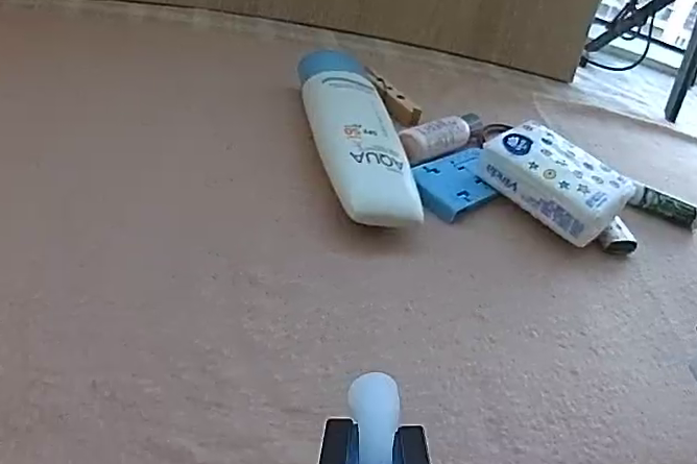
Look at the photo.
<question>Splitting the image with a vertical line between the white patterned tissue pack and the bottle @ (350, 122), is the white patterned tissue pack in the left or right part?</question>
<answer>Right</answer>
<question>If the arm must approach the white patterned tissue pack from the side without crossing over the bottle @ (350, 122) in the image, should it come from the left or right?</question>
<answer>Right</answer>
